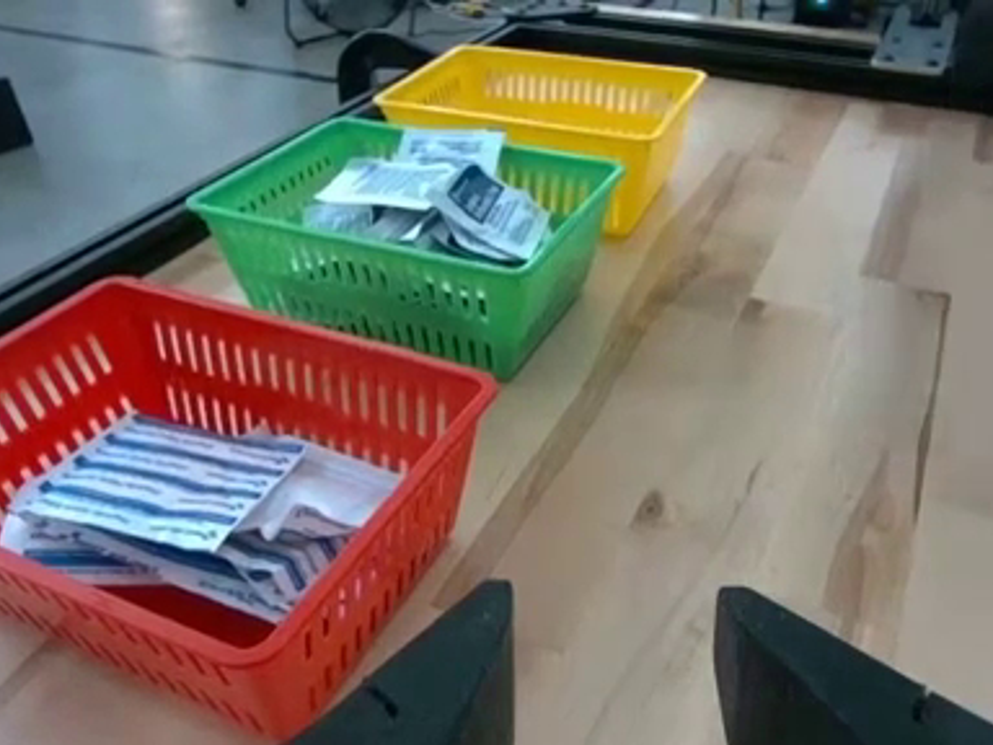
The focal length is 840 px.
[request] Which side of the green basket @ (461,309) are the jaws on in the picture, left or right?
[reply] right
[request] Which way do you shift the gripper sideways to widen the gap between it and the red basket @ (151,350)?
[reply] right
